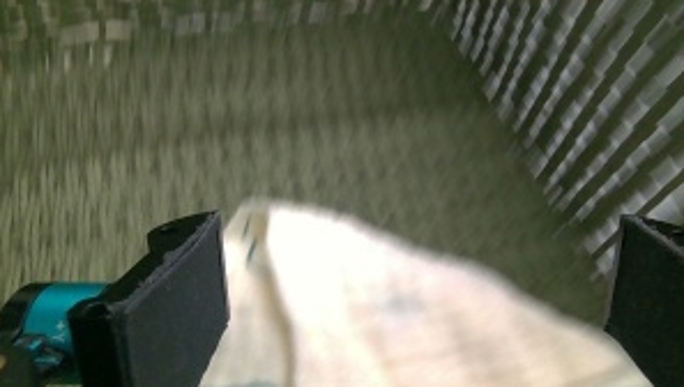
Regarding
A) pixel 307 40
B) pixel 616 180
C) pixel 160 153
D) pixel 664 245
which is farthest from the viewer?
pixel 307 40

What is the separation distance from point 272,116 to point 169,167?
0.06 m

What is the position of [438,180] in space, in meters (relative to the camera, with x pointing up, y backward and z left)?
(0.006, -0.234, -0.046)

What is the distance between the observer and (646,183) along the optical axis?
19.7cm

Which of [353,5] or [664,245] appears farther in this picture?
[353,5]

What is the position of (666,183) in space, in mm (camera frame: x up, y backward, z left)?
(4, -189, -128)

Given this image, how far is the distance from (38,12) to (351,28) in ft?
0.51

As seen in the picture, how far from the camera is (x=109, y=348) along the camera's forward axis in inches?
2.53

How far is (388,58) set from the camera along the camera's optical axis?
0.28 meters

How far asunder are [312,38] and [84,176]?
5.38 inches

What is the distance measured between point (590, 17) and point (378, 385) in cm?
17.5

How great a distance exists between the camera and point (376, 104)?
257 mm

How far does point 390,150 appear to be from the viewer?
0.793 feet

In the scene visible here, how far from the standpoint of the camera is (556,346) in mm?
192

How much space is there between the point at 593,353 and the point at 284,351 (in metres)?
0.12

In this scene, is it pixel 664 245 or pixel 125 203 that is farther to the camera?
pixel 125 203

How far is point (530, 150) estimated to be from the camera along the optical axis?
0.803 feet

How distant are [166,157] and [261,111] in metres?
0.05

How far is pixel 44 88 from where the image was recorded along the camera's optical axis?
0.816ft

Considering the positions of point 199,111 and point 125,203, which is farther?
point 199,111

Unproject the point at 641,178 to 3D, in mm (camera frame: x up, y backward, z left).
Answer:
(6, -198, -123)

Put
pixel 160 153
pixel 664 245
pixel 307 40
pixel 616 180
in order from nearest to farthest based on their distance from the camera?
pixel 664 245, pixel 616 180, pixel 160 153, pixel 307 40

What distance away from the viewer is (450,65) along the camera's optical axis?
276mm
